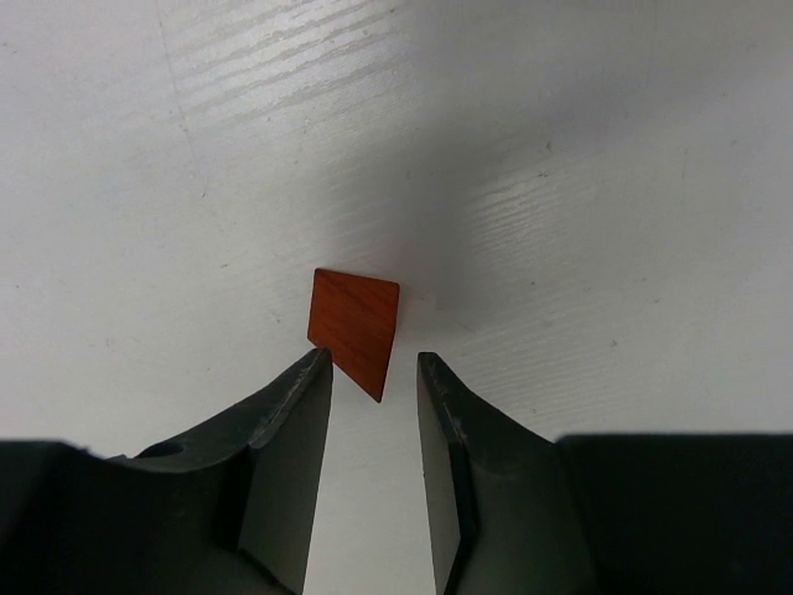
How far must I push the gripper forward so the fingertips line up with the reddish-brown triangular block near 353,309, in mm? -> 20 mm
